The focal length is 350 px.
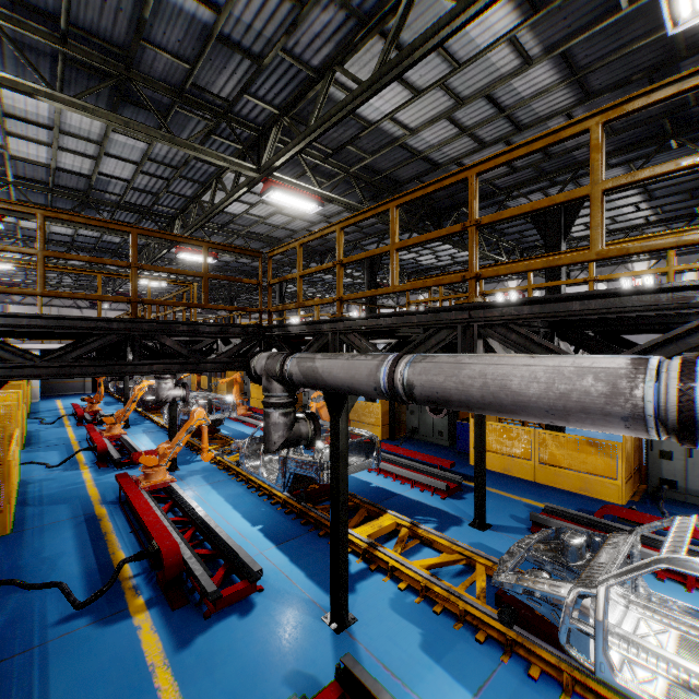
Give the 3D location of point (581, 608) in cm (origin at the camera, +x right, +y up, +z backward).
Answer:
(242, -270, -364)

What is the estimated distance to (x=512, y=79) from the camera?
22.7 ft

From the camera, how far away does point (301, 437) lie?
5.32m

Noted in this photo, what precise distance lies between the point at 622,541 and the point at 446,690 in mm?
2815

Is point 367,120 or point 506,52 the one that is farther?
point 367,120

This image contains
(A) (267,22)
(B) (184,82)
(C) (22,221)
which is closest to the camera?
(A) (267,22)

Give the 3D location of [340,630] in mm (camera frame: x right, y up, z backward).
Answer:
(-123, -3741, -4648)

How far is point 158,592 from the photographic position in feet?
17.7

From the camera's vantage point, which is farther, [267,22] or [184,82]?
[184,82]

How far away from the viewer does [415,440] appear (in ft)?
47.3

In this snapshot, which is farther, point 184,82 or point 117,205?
point 117,205

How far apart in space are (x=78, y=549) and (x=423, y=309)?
776cm

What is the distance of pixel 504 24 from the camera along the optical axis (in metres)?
5.83

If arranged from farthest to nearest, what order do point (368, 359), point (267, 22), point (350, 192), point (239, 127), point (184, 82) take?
point (350, 192), point (239, 127), point (184, 82), point (267, 22), point (368, 359)

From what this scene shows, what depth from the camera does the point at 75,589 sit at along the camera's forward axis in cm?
548

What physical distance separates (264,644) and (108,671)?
1775mm

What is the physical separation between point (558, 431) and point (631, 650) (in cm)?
720

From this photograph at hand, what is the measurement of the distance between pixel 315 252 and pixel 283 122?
10943 millimetres

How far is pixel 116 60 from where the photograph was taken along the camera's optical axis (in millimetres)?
6562

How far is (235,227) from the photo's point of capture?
51.1ft

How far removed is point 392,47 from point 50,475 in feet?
45.0

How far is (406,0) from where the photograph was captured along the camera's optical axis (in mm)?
5188

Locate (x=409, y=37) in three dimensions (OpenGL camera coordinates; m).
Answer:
(1.04, 5.42, -6.08)
